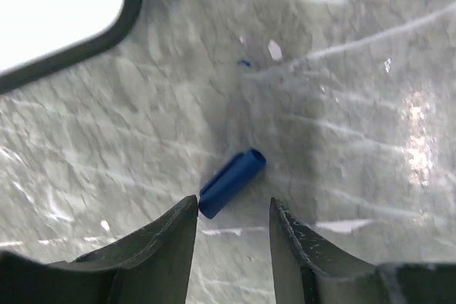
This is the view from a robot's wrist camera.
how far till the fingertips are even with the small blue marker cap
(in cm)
1.1 cm

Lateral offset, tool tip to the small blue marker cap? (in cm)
right by 0.6 cm

